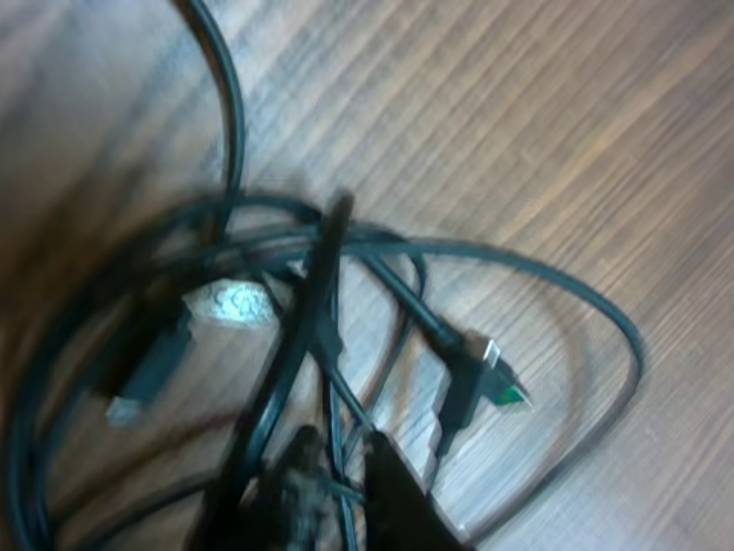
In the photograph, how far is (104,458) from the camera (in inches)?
5.01

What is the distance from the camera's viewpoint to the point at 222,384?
5.33 inches

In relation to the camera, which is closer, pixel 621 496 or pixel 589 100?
pixel 589 100

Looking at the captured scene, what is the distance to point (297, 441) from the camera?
0.08 metres

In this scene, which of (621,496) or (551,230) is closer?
(551,230)

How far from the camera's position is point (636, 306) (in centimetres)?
19.7

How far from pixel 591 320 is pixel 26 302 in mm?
180

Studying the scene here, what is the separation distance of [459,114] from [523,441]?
123 mm

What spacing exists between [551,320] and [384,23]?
11.4cm

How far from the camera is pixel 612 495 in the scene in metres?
0.22

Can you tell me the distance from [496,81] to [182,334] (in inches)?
4.45

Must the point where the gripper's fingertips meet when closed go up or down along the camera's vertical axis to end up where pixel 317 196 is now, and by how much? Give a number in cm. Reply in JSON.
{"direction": "up", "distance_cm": 5.5}

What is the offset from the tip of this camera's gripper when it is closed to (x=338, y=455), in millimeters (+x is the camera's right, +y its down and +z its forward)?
(-4, 22, 58)

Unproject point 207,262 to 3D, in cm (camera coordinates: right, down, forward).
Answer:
(-4.1, -0.3, 12.5)

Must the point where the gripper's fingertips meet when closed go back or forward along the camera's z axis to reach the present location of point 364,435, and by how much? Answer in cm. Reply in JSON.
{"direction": "forward", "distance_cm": 6.2}

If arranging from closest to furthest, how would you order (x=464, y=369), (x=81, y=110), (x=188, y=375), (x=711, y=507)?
1. (x=81, y=110)
2. (x=188, y=375)
3. (x=464, y=369)
4. (x=711, y=507)

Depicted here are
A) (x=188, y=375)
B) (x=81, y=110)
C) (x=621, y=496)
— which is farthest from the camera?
(x=621, y=496)

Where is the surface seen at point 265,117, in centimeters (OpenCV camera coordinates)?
(-2.5, -3.9, 12.3)

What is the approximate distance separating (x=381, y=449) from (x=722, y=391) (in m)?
0.23

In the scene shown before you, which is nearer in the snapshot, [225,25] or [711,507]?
[225,25]

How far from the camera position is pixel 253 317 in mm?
134

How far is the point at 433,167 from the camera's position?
0.14m

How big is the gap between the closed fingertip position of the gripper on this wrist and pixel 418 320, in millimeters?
66

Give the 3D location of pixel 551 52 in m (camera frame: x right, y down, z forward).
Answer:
(0.056, -0.068, 0.152)

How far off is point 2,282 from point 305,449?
3.23 inches

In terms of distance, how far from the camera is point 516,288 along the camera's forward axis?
169 mm

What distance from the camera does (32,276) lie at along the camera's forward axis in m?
0.11
